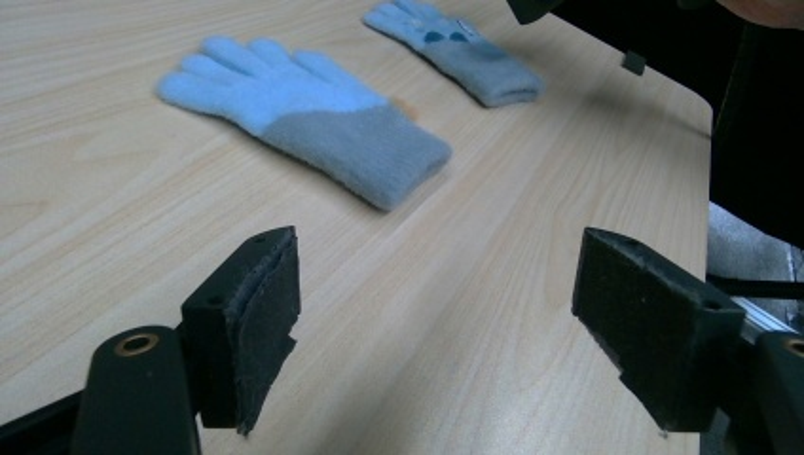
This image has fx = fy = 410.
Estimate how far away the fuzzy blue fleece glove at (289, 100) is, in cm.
20.7
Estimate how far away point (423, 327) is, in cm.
14.9
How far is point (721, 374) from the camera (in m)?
0.068
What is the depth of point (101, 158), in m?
0.156
